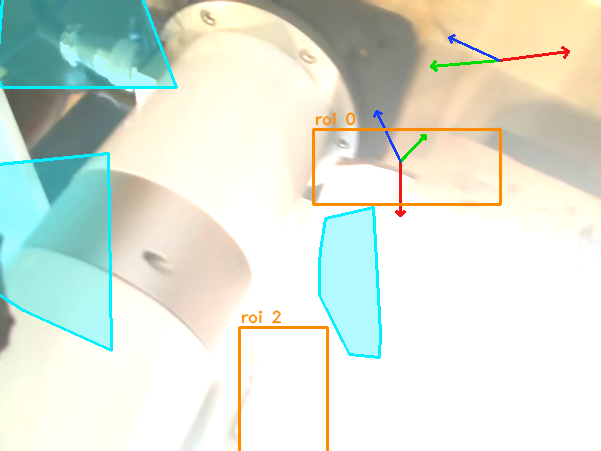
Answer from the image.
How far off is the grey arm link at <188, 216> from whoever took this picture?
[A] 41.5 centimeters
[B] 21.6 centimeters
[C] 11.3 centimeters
B
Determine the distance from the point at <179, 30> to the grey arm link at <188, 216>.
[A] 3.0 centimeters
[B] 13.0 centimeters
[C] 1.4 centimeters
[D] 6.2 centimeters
B
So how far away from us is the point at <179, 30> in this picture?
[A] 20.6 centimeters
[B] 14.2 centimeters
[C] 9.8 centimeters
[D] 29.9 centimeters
D
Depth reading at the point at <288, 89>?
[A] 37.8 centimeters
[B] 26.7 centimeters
B
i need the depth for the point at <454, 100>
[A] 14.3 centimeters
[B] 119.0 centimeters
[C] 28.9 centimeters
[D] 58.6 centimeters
C
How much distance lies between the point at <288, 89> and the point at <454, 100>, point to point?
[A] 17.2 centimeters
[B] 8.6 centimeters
B
